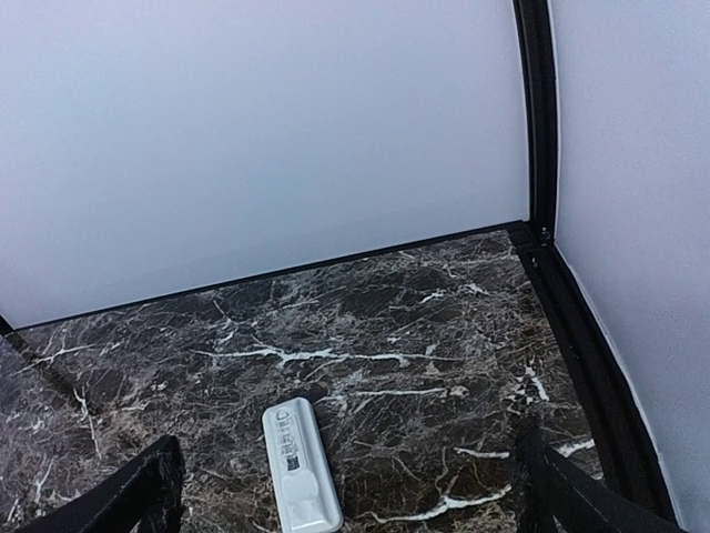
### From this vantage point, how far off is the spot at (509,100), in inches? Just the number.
15.3

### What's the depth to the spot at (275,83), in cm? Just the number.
38.9

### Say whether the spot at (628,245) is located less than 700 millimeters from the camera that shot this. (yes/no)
Yes.

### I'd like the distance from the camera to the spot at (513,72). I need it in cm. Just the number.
36.8

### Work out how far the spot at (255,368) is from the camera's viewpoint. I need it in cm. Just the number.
40.7

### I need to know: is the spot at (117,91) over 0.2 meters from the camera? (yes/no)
Yes.

